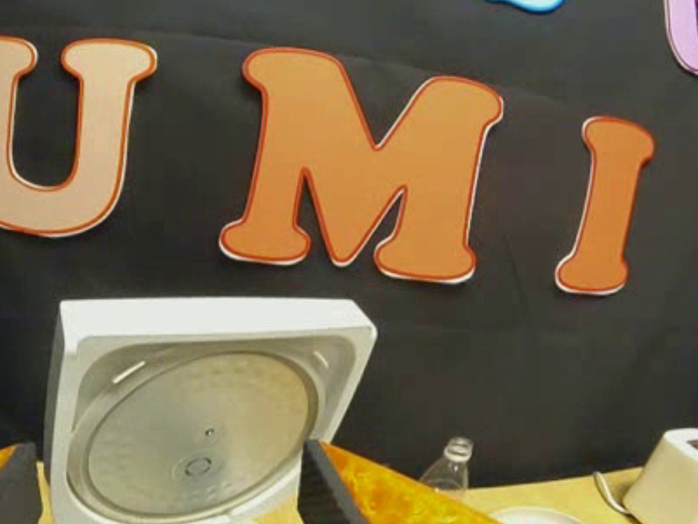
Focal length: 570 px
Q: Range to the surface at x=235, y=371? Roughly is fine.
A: 38 cm
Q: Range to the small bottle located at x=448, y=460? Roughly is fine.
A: 61 cm
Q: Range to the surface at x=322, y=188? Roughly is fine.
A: 73 cm
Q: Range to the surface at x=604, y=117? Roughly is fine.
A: 79 cm
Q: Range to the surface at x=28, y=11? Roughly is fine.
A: 60 cm
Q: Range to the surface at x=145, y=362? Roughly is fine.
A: 33 cm
